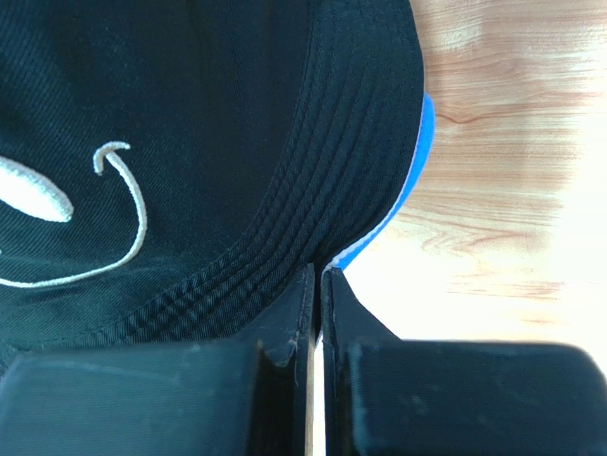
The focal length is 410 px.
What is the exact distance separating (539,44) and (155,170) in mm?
194

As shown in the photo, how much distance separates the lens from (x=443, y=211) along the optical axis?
234mm

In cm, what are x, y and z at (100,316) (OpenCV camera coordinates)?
(-6.8, 2.9, 13.9)

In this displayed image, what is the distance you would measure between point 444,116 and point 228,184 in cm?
14.3

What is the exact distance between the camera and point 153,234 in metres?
0.140

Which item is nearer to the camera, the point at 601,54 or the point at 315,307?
the point at 315,307

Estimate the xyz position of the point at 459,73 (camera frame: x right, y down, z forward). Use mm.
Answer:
(87, -86, 221)

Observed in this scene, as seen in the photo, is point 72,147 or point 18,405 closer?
point 18,405

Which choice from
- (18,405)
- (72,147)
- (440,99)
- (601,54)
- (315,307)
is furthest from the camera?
(440,99)

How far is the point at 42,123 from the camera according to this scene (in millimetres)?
129

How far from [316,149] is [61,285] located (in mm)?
96

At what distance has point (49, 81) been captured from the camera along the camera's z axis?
0.127 metres

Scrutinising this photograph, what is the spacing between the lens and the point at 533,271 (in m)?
0.212

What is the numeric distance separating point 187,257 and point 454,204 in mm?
156

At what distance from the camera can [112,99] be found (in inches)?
5.36

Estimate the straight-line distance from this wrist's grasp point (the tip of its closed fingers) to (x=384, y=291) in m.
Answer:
0.121

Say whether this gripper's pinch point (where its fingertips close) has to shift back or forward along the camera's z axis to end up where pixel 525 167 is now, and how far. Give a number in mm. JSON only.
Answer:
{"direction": "forward", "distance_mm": 59}

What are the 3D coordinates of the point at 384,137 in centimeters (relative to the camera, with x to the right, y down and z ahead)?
(2.7, -3.1, 13.7)

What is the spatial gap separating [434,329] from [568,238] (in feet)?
0.298

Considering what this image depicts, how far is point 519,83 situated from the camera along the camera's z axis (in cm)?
20.6

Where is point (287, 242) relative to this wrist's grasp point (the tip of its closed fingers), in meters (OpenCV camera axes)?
(-0.012, -0.012, -0.011)

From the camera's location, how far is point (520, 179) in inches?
8.28

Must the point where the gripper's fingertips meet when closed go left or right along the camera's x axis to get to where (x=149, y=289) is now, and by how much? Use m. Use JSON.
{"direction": "left", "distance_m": 0.059}

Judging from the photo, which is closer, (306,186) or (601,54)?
(306,186)

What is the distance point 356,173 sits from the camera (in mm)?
136

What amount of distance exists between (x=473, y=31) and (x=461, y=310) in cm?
15.6

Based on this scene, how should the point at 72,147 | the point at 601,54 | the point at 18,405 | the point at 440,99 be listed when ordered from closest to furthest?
the point at 18,405, the point at 72,147, the point at 601,54, the point at 440,99
